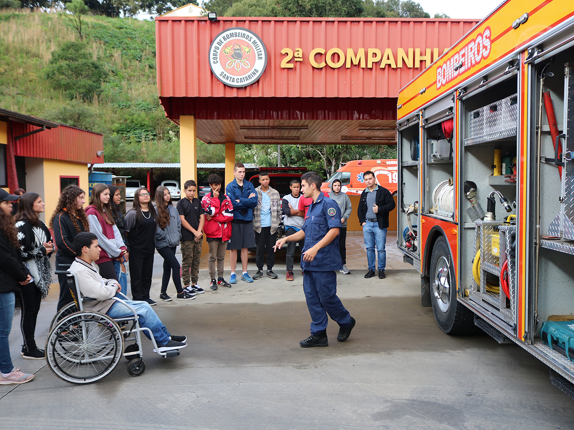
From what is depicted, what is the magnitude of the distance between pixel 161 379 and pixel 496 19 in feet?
13.5

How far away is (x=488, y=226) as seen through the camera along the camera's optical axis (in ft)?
14.4

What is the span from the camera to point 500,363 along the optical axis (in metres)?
4.41

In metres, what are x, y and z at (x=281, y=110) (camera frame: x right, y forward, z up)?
(-0.11, 10.59, 2.29)

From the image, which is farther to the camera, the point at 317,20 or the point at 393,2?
the point at 393,2

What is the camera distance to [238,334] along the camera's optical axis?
546 cm

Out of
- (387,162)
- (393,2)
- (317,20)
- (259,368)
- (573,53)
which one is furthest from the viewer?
(393,2)

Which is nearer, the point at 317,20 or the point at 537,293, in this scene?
the point at 537,293

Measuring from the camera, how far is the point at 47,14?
233 ft

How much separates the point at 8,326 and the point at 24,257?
2.25 feet

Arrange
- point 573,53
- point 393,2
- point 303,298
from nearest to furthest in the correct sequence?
point 573,53
point 303,298
point 393,2

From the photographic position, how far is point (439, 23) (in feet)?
31.4

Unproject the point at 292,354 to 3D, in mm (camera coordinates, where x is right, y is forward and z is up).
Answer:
(61, 4785, -1380)

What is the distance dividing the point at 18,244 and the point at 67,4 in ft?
282

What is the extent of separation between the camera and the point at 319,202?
505 cm

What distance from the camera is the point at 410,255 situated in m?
6.84

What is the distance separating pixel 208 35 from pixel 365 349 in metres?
6.97

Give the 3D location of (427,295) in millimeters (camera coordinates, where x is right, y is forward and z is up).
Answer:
(1846, 6314, -1059)

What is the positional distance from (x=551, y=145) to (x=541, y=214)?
0.49 metres

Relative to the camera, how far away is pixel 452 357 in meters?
4.57

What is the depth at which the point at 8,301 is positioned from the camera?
13.4 feet

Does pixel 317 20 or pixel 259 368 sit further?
pixel 317 20

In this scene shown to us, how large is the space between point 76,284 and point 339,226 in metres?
2.40
